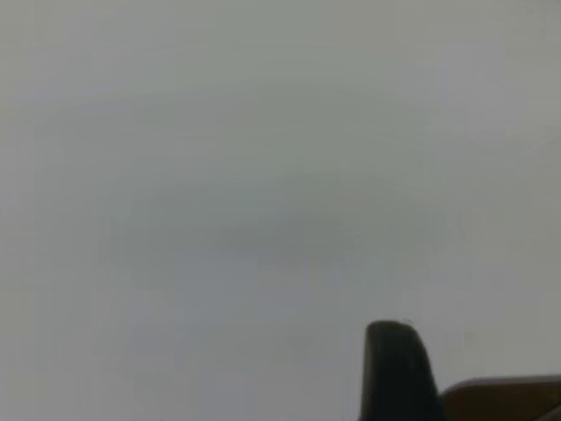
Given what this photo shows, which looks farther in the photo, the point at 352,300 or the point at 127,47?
the point at 127,47

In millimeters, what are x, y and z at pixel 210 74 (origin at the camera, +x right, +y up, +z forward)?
(-49, 96, 551)

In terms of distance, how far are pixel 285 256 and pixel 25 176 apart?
18.0 centimetres

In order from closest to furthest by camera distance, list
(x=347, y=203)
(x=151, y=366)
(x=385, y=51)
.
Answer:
1. (x=151, y=366)
2. (x=347, y=203)
3. (x=385, y=51)

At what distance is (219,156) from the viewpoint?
1.719ft

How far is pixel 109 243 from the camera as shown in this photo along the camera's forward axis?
49.9cm

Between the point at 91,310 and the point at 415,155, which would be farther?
the point at 415,155

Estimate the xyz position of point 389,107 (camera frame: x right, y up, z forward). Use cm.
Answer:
(7.4, 7.0, 53.9)

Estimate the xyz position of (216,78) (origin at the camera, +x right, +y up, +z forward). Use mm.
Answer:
(-45, 93, 549)

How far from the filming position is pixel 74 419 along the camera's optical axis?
45.5cm

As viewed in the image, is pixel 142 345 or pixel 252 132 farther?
pixel 252 132

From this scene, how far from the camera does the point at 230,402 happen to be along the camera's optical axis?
0.46 meters

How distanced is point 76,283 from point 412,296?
206 mm

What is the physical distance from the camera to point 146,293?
486 mm

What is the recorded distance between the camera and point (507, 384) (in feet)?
1.62

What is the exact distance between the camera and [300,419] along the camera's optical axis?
1.494ft

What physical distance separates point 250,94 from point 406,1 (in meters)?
0.14

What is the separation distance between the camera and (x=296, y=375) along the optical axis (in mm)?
466

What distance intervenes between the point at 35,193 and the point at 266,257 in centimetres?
15.7

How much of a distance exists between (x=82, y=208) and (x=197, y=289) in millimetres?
95

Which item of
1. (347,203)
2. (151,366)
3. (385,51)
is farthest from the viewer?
(385,51)

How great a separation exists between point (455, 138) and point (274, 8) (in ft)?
0.53

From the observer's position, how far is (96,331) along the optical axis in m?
0.48
